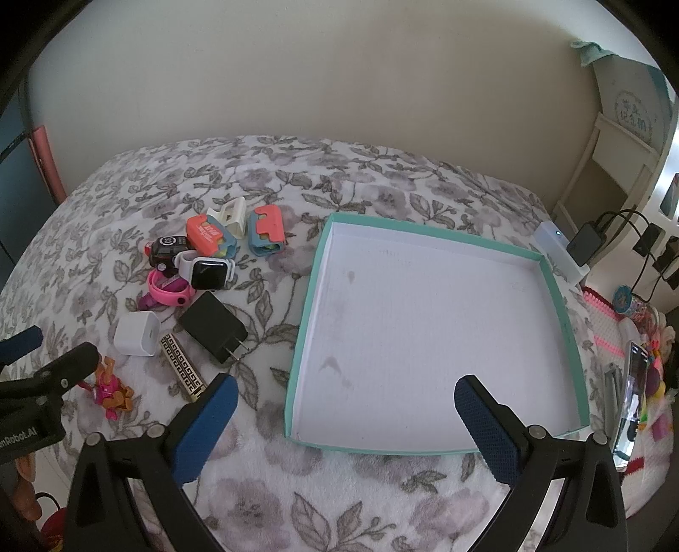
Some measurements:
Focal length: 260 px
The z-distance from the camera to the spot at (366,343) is 22.7cm.
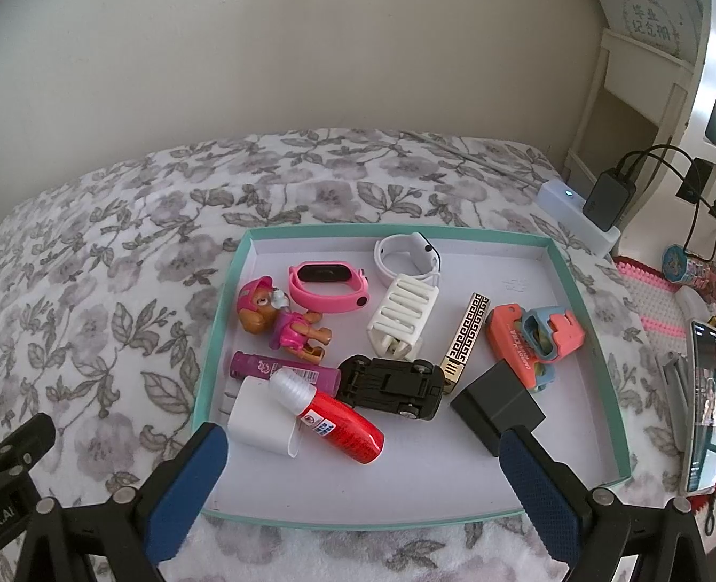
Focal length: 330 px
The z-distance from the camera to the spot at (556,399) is 20.9cm.
